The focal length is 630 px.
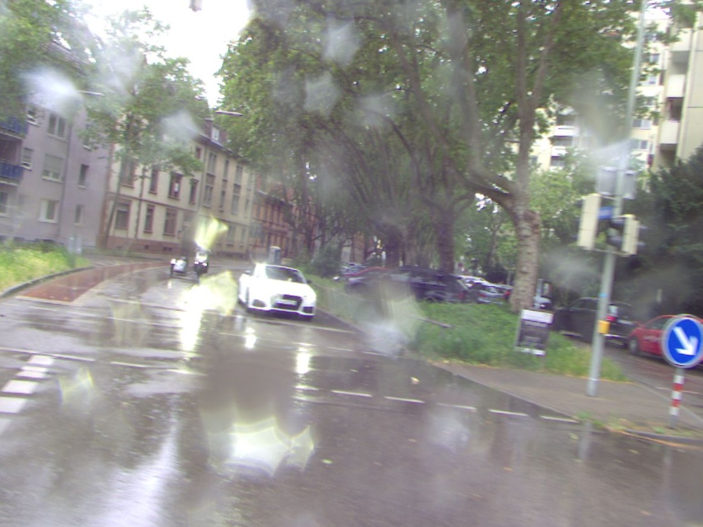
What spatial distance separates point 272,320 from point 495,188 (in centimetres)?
761

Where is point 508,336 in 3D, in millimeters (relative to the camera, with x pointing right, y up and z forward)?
(3862, -1725, 15595)

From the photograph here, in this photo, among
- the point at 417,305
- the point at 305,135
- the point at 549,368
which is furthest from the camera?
the point at 305,135

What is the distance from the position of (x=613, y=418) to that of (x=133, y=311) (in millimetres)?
9517

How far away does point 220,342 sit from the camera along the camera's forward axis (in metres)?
10.8

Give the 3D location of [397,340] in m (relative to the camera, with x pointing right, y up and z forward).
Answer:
(1.01, -1.66, 14.07)

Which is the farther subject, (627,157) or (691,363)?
(627,157)

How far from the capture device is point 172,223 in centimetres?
5958

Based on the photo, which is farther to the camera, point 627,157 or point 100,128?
point 100,128

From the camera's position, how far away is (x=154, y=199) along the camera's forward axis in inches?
2171

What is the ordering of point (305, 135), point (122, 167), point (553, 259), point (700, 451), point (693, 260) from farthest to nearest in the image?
point (553, 259) > point (122, 167) > point (305, 135) > point (693, 260) > point (700, 451)

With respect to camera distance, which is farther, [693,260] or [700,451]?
[693,260]

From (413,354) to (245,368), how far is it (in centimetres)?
480

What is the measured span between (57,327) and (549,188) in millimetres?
64467

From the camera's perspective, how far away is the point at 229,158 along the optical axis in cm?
7026

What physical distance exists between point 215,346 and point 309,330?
14.9ft

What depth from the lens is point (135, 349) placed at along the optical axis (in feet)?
29.5

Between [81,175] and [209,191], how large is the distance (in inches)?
852

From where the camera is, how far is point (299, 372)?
9002mm

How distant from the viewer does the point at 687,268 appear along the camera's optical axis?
83.1 feet

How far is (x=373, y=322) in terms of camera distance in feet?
51.4

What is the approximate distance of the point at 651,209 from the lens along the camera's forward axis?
89.1 feet

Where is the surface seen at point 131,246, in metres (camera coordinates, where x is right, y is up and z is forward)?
(-18.28, 1.33, 51.93)
